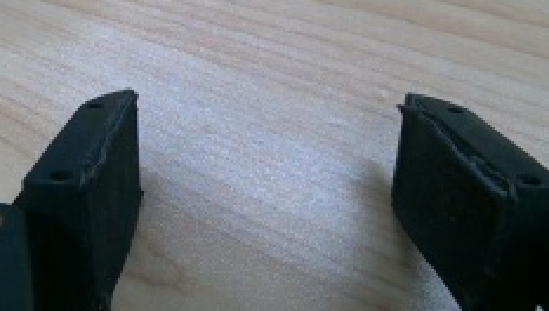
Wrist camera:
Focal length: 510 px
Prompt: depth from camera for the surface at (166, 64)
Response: Roughly 12.2 cm.

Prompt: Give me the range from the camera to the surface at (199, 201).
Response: Depth: 10.8 cm.

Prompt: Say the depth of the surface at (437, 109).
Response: 8.6 cm from the camera.

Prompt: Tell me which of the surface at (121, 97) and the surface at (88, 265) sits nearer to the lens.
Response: The surface at (88, 265) is in front.

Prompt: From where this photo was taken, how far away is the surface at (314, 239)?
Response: Estimated at 10.7 cm.

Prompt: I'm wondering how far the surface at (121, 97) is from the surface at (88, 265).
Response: Just about 3.3 cm.

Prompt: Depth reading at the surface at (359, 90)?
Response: Approximately 12.3 cm.

